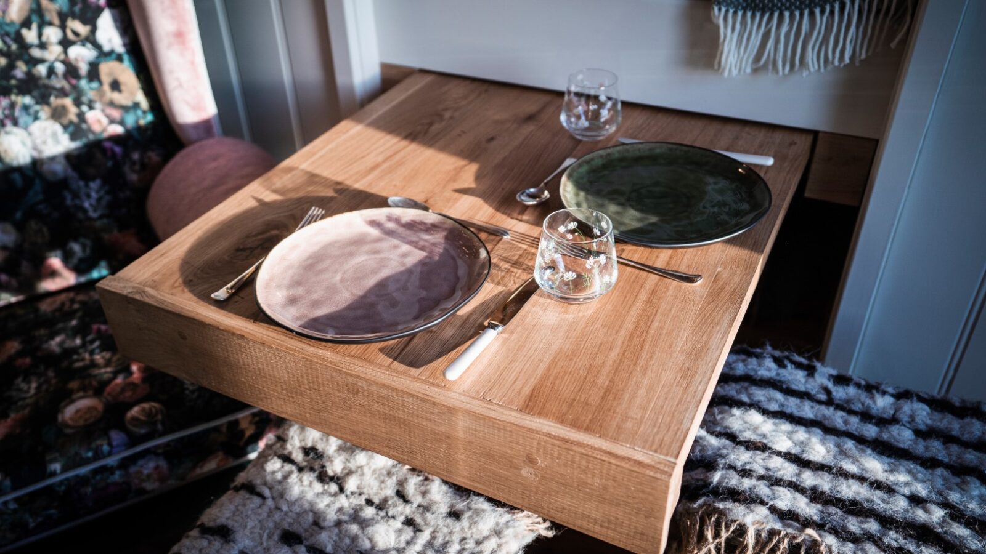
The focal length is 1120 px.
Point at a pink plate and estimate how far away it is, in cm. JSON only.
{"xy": [372, 275], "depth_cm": 124.0}
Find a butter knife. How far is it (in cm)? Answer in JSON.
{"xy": [733, 155], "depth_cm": 144.7}
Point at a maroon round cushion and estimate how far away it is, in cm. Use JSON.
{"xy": [202, 180], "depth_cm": 170.2}
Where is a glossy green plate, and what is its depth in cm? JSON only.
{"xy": [668, 193], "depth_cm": 135.2}
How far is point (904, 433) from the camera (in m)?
1.291
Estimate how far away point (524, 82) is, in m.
1.725
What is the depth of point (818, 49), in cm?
147.6
